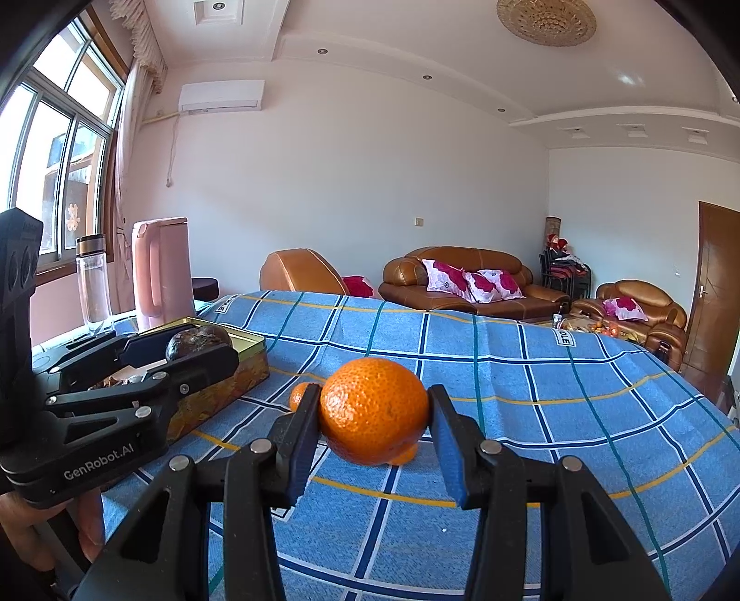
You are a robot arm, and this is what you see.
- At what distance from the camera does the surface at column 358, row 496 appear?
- 7 inches
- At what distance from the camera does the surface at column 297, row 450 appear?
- 3 inches
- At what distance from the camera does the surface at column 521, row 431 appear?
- 10 inches
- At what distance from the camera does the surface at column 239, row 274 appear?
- 92 inches
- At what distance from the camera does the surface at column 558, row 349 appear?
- 14 inches
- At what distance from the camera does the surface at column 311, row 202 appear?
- 95 inches
